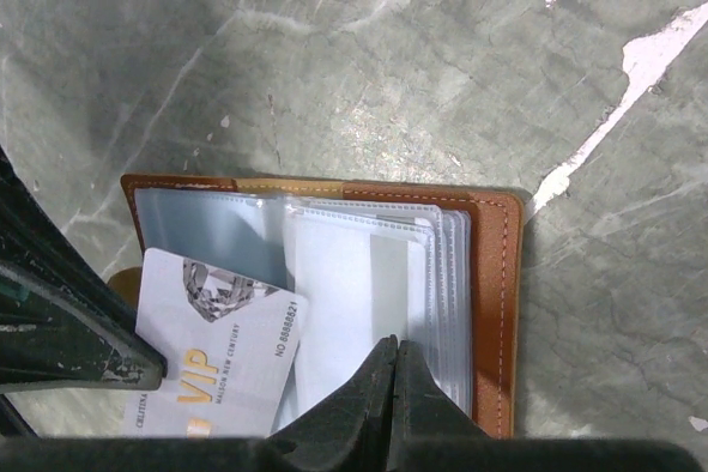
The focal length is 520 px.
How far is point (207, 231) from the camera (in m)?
0.185
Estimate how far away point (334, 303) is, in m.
0.167
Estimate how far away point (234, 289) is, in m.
0.175
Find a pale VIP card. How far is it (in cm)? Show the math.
Location: (219, 320)
Opposite edges: (150, 343), (291, 361)
Size in pixels = √((291 - 150)² + (361 - 343)²) = 142 px
True size ≈ 5.0 cm
Distance = focal length × true size / size in pixels = 520 × 5.0 / 142 = 18.3 cm
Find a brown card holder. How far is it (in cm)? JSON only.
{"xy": [491, 206], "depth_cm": 14.0}
